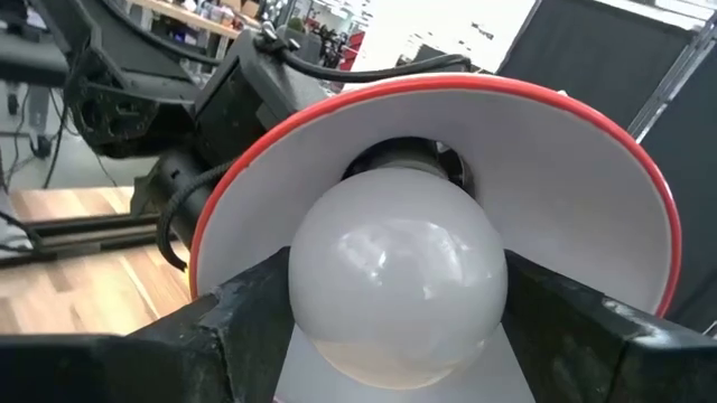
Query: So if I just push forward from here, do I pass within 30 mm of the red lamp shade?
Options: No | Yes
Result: No
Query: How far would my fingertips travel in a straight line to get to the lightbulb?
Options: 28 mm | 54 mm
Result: 28 mm
